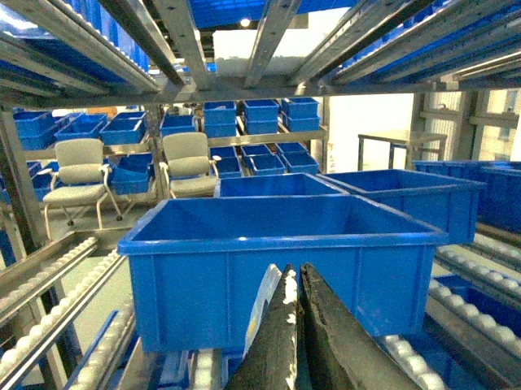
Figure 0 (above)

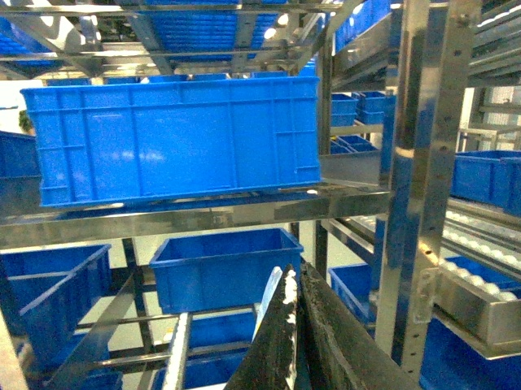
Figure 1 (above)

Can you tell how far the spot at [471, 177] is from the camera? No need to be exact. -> around 1.25 m
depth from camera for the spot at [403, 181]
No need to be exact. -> around 0.54 m
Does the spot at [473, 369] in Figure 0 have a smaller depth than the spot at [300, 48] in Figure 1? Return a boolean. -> true
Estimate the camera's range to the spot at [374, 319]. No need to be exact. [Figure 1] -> around 0.62 m
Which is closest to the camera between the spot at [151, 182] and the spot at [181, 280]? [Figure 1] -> the spot at [151, 182]
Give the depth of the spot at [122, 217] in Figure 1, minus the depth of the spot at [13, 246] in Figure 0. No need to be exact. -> -0.52 m
